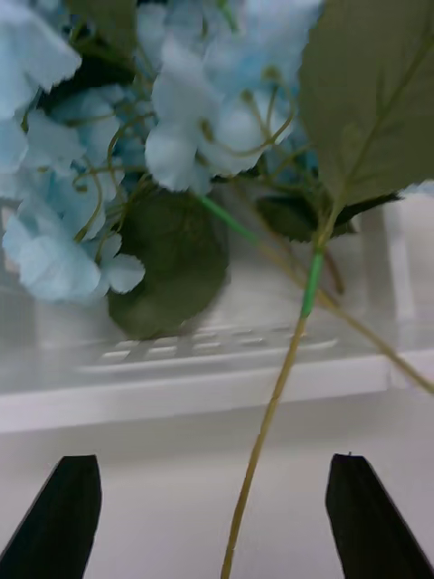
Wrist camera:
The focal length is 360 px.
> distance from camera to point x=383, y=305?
Approx. 241 millimetres
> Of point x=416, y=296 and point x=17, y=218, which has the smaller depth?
Point x=17, y=218
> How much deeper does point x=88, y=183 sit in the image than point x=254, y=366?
Approx. 37 millimetres
